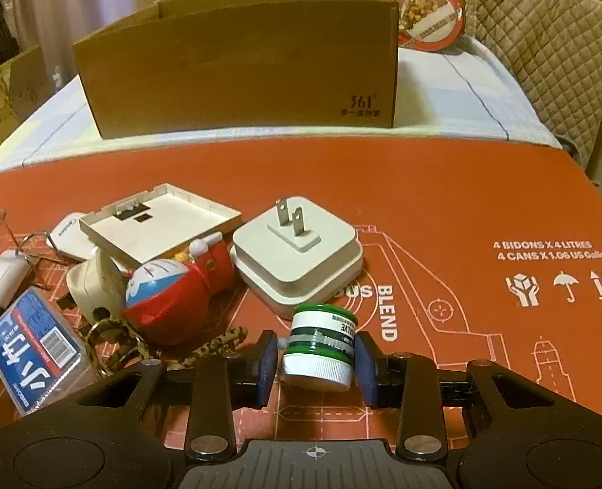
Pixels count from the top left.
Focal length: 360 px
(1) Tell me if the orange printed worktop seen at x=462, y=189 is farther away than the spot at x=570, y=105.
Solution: No.
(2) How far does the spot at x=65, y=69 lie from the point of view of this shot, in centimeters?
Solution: 139.3 cm.
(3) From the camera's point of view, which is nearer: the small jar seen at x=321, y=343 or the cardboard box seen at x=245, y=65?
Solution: The small jar.
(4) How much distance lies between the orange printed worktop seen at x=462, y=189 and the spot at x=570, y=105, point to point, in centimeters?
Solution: 63.4 cm.
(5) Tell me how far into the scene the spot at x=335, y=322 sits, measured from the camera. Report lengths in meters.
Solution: 0.131 m.
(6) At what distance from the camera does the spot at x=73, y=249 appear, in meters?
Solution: 0.228 m.
